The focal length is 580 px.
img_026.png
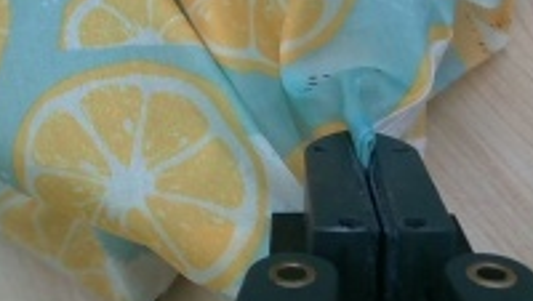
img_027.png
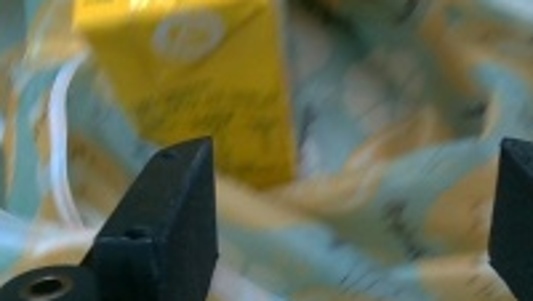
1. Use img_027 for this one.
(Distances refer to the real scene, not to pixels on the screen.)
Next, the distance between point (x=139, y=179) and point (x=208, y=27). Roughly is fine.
2 inches
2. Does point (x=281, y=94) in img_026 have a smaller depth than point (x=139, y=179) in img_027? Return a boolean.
false
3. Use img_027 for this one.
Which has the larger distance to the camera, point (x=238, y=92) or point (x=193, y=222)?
point (x=238, y=92)
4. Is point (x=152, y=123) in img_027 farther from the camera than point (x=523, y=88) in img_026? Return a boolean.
false
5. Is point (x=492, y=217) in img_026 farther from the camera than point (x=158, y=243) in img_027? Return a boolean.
true
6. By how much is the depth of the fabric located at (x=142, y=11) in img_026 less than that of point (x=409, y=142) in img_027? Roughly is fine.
3 inches
